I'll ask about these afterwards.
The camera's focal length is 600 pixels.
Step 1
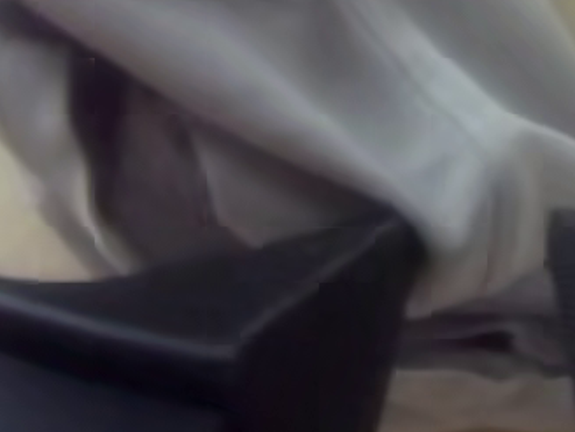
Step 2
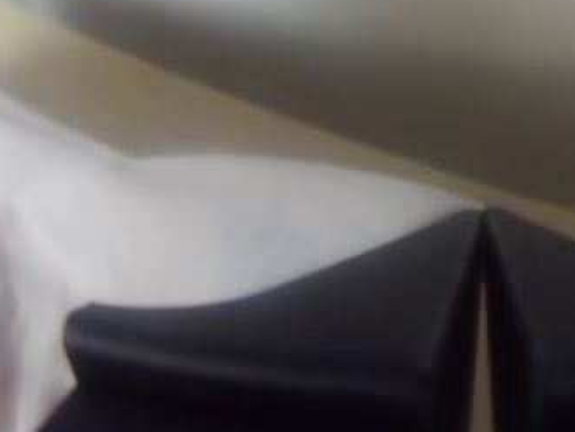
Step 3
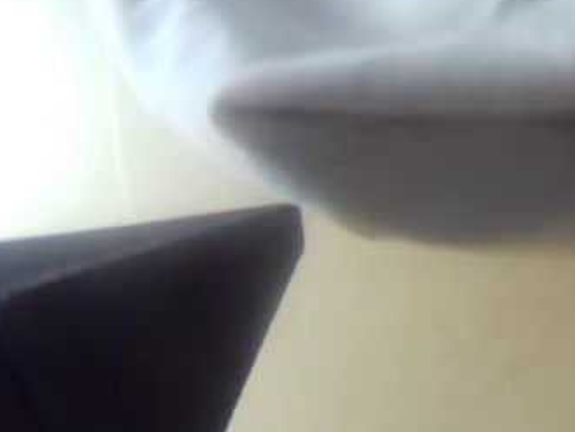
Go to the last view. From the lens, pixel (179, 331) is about 8.3 cm away.
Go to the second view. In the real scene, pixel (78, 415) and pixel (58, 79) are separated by 46.4 cm, point to point.
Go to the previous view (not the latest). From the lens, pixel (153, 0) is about 77.5 cm away.
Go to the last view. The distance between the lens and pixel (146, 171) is 21.2 cm.
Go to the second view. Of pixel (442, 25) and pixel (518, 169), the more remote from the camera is pixel (518, 169).
